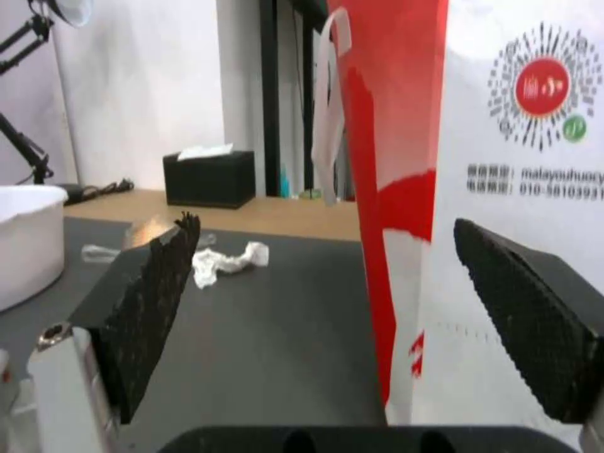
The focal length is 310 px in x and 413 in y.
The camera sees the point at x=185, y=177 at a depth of 77.2 cm.
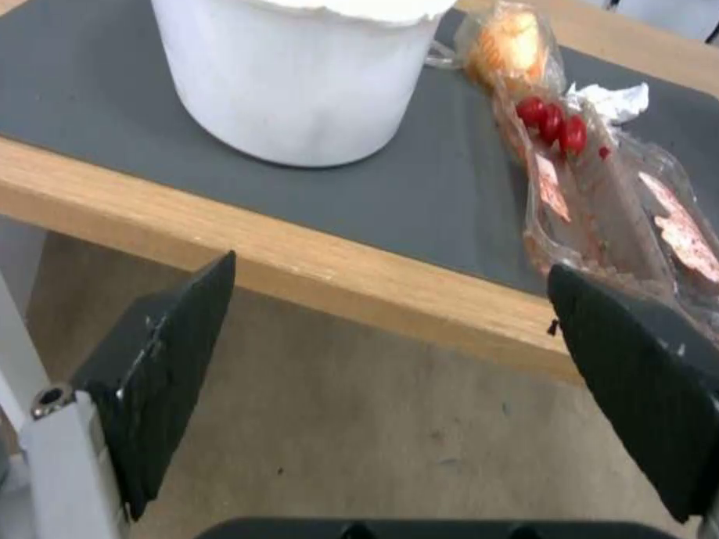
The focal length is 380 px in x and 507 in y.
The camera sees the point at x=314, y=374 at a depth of 101.8 cm.
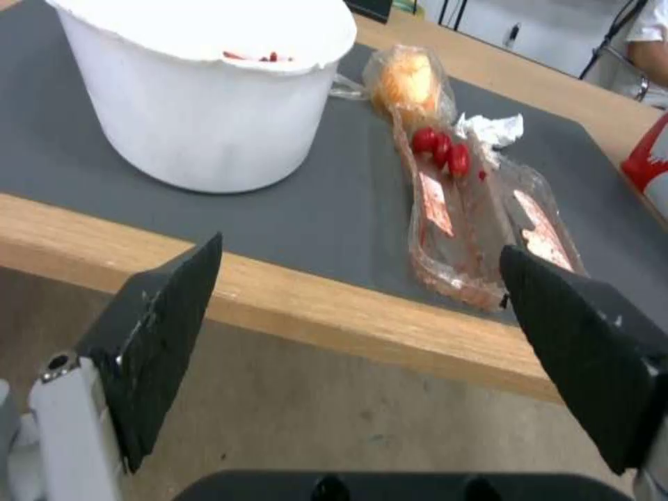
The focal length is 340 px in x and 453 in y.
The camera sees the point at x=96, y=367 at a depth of 7.0 cm.
